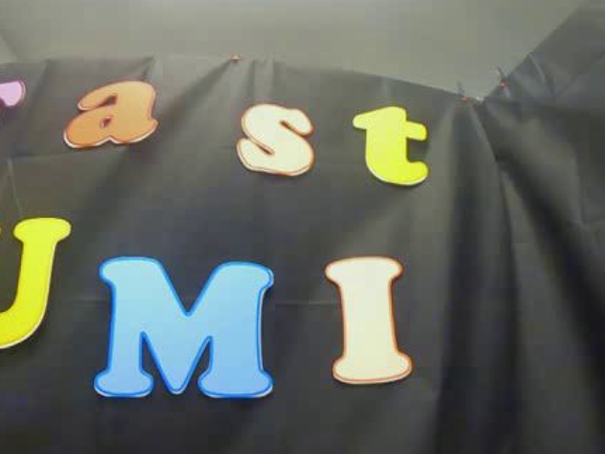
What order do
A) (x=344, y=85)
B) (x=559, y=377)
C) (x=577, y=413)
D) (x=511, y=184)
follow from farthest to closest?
(x=344, y=85) > (x=511, y=184) > (x=559, y=377) > (x=577, y=413)

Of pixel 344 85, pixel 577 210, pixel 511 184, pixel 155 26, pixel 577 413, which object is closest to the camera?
pixel 577 413

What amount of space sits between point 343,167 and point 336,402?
61.6 cm

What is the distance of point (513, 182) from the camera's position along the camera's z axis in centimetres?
107.2

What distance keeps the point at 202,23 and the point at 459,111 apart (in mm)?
943

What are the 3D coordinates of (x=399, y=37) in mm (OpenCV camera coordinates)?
(331, -818, 1527)

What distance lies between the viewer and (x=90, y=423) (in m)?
0.717

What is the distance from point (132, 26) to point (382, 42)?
86.8 centimetres

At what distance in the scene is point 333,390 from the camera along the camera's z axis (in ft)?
2.748

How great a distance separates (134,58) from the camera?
114.3 centimetres

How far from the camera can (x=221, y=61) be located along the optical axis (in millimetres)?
1192

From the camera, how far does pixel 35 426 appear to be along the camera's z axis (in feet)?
2.250

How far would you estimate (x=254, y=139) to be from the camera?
1.082m

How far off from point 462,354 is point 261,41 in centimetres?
129.7

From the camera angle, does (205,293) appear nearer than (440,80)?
Yes

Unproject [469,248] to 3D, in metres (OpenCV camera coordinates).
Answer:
(0.376, 0.040, 1.002)

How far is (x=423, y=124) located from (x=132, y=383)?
3.341 ft

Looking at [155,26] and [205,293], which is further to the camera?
[155,26]

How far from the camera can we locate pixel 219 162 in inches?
40.65

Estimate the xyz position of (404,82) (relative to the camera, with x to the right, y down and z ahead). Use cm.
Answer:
(29.1, -51.2, 129.8)

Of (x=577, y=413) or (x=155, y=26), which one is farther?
(x=155, y=26)

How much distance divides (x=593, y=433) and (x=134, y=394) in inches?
35.00

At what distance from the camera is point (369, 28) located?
1.528m
